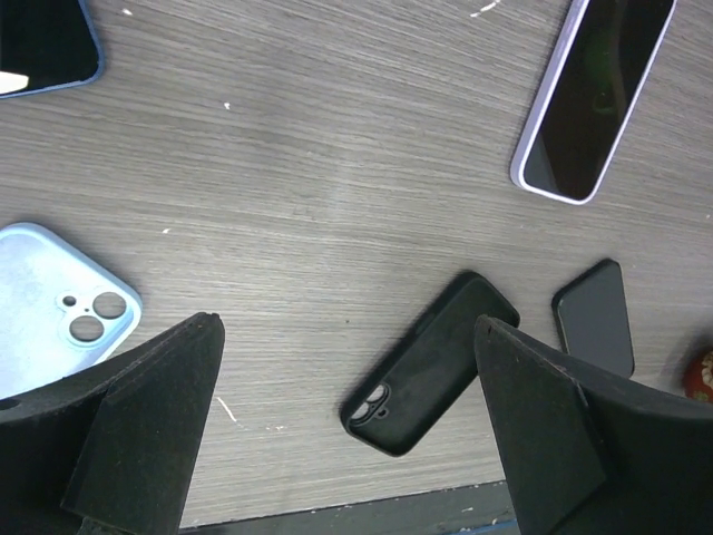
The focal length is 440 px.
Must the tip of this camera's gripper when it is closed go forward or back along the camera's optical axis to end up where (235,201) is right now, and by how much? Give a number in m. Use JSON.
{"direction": "forward", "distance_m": 0.090}

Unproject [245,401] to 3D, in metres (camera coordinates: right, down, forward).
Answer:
(-0.074, 0.087, 0.287)

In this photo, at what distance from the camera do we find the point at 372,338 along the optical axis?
307 mm

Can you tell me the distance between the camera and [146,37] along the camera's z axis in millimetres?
198

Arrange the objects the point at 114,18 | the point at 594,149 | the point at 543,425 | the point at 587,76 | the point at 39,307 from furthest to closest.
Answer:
the point at 594,149 > the point at 587,76 > the point at 39,307 > the point at 114,18 > the point at 543,425

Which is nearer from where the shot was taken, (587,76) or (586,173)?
(587,76)

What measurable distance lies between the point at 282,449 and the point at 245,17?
0.892ft

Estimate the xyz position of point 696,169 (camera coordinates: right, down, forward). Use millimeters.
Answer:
(291, -86, 371)

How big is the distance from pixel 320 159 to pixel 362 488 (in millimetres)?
268

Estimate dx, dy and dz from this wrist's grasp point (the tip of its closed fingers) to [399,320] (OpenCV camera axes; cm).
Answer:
(3.3, 1.7, 16.1)

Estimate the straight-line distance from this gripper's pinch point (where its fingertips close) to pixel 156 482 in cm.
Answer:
7.2

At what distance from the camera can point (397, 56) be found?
243 mm

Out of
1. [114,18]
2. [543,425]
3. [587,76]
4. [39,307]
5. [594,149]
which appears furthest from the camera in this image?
[594,149]

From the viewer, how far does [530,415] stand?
0.104 metres

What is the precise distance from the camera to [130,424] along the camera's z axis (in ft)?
0.290

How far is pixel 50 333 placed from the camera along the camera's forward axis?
22.3 centimetres

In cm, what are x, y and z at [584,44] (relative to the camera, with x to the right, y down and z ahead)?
(14.2, -14.2, 27.2)

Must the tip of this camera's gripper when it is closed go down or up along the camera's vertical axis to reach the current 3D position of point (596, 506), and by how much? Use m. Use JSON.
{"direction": "down", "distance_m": 0.024}

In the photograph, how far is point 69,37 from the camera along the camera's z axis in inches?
7.18

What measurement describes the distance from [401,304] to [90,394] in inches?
9.43

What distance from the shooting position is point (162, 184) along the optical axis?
0.729 feet

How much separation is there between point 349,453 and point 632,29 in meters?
0.355

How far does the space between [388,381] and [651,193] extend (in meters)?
0.268

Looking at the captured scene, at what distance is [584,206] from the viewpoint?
33.7 cm

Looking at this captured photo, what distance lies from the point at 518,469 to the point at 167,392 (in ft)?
0.298

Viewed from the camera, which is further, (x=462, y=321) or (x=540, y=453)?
(x=462, y=321)

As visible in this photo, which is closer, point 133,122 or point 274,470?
point 133,122
